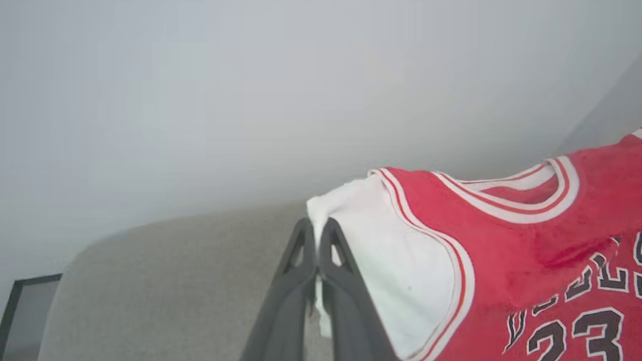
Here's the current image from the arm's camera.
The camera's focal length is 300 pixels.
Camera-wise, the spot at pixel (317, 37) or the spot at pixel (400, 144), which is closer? spot at pixel (317, 37)
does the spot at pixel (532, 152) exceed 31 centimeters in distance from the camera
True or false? true
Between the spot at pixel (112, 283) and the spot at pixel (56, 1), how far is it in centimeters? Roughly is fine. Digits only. 32
